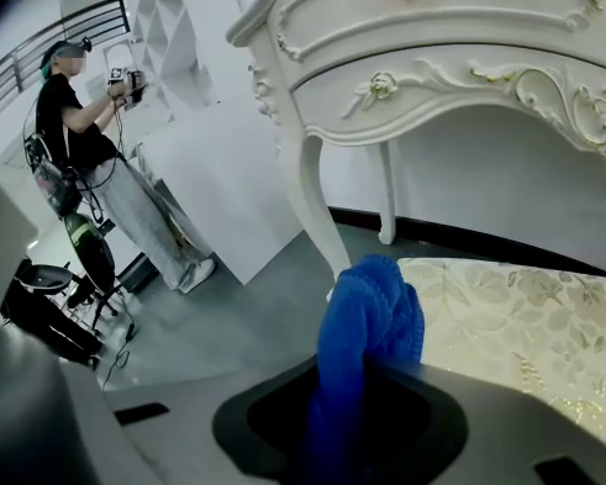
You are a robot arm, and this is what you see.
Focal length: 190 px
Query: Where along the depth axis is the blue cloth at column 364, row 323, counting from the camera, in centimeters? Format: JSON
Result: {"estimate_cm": 8.7}
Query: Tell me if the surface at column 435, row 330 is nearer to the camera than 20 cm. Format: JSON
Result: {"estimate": true}
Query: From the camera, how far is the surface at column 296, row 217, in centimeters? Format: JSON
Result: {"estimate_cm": 108.9}
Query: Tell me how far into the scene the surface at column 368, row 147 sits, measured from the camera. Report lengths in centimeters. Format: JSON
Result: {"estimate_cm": 53.5}
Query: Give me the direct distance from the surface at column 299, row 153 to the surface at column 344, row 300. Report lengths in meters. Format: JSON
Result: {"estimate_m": 0.286}
